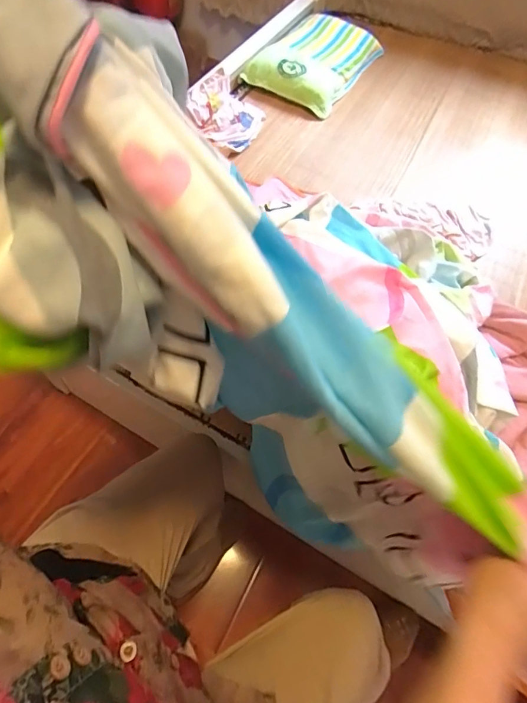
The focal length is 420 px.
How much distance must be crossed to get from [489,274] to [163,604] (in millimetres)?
864

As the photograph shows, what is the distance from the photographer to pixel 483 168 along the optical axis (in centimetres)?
109.8

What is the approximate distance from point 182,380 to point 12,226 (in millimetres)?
168

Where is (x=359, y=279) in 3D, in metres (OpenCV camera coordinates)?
(0.134, -0.106, 0.607)

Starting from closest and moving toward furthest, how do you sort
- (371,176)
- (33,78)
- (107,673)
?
(33,78), (107,673), (371,176)

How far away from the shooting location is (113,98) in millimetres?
192

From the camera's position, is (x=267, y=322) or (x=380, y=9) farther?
(x=380, y=9)

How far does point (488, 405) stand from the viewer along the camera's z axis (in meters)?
0.660

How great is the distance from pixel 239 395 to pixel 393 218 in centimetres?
58.9

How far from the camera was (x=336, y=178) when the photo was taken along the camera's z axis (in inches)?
40.38

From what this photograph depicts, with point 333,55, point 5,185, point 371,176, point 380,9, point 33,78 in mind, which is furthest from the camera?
point 380,9

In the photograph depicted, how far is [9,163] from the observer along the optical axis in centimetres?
20.5

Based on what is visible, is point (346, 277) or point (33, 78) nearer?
point (33, 78)

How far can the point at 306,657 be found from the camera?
554 millimetres

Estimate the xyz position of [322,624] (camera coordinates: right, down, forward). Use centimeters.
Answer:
(7.2, 34.2, 58.2)

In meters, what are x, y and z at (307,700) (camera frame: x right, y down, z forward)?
(0.046, 0.384, 0.518)

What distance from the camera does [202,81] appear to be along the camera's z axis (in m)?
1.001

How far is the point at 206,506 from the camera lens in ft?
2.198

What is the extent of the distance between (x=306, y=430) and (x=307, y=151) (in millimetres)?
774

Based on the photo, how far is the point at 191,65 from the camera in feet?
5.551

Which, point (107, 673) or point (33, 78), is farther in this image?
point (107, 673)

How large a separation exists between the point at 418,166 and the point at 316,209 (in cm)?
56.4

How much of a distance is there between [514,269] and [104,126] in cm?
96.8
